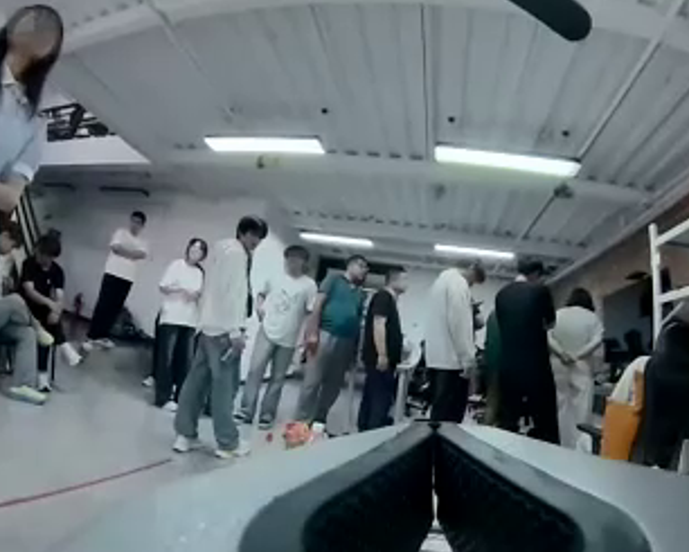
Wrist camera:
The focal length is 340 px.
Tell me the distance from the camera to the point at [374, 143]. No need to be exact. Answer: Roughly 360 centimetres.
What's the depth to the point at [489, 113]? No need to be exact. Answer: Depth: 265 centimetres.
Find the distance between the point at [683, 226] and the camera. No need to be exact. Answer: About 159 centimetres.
How far are the point at [489, 113] and the point at [446, 390] from each other? No need to be exact. Answer: Estimated: 245 centimetres.
Between the point at [446, 390] and the point at [406, 113], what's closest to the camera? Answer: Should be the point at [446, 390].
